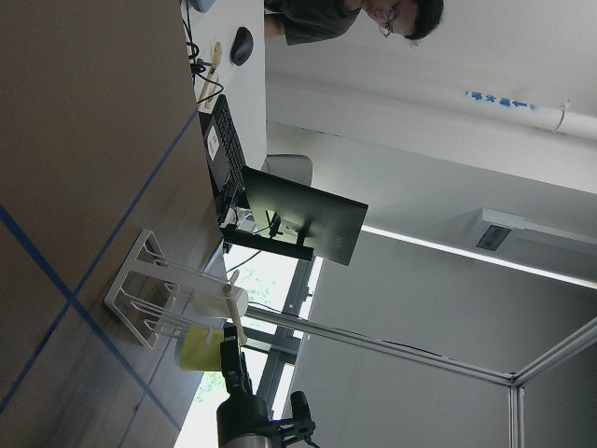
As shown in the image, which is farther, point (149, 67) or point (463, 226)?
point (463, 226)

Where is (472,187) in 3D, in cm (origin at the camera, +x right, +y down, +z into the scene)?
(96.6, -21.9, 241.5)

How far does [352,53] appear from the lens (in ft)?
8.716

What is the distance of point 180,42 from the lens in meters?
0.663

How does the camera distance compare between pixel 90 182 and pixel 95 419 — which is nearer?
pixel 90 182

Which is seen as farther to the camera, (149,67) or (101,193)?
(149,67)

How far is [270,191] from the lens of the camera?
109.1 centimetres

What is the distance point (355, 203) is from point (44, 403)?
0.705m

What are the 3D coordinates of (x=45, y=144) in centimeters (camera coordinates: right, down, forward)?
(-25.8, -8.4, 44.0)

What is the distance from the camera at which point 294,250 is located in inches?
48.52

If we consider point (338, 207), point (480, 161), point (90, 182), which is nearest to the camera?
point (90, 182)

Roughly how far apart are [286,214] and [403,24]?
2.726ft

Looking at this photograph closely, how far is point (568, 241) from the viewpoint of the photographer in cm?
247.5

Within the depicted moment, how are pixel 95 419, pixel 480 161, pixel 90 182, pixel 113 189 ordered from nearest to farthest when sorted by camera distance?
pixel 90 182 < pixel 113 189 < pixel 95 419 < pixel 480 161

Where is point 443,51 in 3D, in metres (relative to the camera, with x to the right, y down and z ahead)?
(0.855, -1.033, 2.562)

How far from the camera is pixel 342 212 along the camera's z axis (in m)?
1.051

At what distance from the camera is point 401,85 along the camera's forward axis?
2.436 m

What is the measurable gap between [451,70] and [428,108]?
0.359 metres

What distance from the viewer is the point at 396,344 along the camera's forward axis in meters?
1.326

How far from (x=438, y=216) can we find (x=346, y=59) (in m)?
1.115

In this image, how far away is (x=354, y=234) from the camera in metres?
1.161

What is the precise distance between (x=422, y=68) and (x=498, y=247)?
1.191 m

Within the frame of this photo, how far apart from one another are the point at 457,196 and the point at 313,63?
113.7 centimetres
